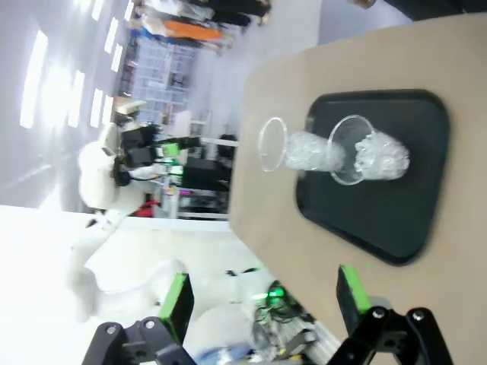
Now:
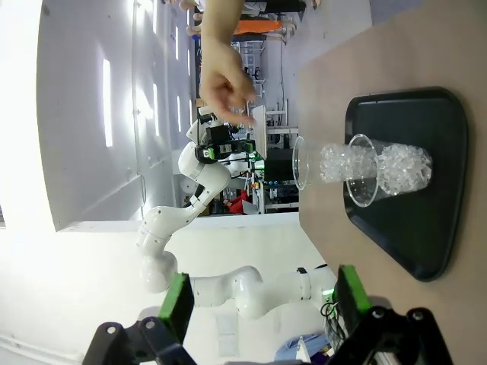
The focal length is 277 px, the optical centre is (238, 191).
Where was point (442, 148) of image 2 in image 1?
[419, 142]
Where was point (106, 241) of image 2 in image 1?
[15, 226]
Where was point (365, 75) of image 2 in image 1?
[333, 78]
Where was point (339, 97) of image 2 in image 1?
[295, 98]
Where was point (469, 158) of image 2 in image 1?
[449, 149]
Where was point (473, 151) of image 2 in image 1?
[454, 143]
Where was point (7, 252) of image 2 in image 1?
out of view
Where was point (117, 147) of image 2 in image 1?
[35, 130]
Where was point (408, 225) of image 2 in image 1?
[372, 217]
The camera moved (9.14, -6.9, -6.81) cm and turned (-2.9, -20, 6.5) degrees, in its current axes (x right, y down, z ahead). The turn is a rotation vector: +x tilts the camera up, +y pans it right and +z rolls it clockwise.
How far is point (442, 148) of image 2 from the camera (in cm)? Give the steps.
Same point in image 1: (419, 142)
Lens distortion: too large to triangulate
Estimated depth ~ 30.8 cm
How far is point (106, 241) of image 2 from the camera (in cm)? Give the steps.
Same point in image 1: (15, 226)
Lens distortion: too large to triangulate
Estimated depth ~ 131.0 cm
